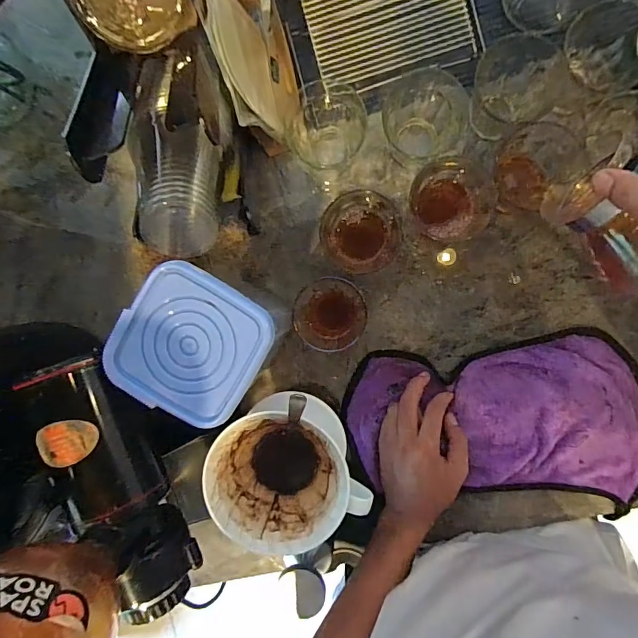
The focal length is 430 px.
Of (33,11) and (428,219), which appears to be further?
(33,11)

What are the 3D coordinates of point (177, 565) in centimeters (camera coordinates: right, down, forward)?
(-11.7, 20.3, 35.3)

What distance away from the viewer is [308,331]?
1.445ft

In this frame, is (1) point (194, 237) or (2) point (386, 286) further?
(2) point (386, 286)

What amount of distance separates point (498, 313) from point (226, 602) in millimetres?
1592

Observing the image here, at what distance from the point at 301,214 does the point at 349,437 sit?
10.34 inches

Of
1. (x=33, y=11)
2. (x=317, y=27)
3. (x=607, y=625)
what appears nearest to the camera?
(x=607, y=625)

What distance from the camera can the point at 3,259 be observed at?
524 millimetres

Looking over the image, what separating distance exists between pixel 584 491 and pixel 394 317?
11.49 inches

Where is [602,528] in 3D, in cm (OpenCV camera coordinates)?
(33.2, 24.6, 50.1)

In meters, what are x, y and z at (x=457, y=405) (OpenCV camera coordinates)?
(0.156, 0.097, 0.485)

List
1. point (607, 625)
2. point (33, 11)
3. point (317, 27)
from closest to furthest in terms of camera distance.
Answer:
point (607, 625) → point (317, 27) → point (33, 11)

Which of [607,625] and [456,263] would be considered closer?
[607,625]

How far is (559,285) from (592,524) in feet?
0.92

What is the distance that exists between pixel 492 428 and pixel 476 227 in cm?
22.5

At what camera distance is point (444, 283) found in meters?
0.49

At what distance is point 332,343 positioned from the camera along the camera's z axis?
1.471ft

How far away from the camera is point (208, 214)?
0.35m

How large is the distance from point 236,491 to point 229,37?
16.30 inches

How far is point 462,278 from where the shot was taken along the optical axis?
48.5 centimetres

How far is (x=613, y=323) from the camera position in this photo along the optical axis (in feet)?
1.54

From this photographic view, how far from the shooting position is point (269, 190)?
500 millimetres

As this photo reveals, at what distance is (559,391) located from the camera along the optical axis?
0.47 meters
